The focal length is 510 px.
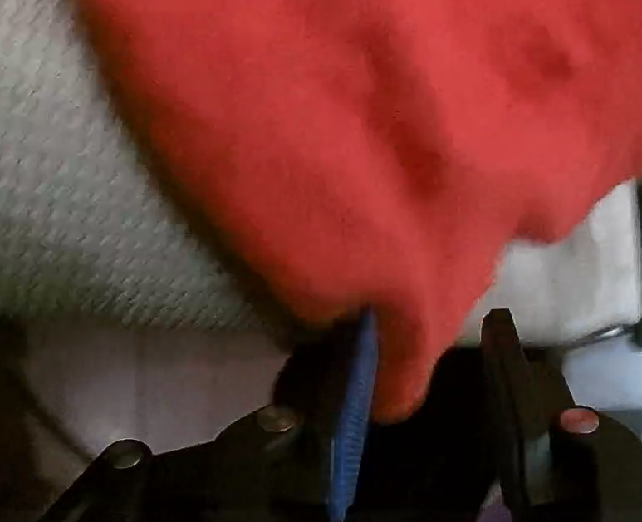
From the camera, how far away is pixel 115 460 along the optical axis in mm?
73

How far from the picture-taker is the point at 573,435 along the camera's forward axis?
0.245 feet

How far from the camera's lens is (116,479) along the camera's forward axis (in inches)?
2.75

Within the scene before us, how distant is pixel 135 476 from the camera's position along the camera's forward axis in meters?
0.07

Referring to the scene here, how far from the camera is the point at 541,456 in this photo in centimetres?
7.5

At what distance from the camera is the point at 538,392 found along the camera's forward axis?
8.9cm

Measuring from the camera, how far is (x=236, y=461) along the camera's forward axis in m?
0.07

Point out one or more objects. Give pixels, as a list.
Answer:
- red garment [342, 0]
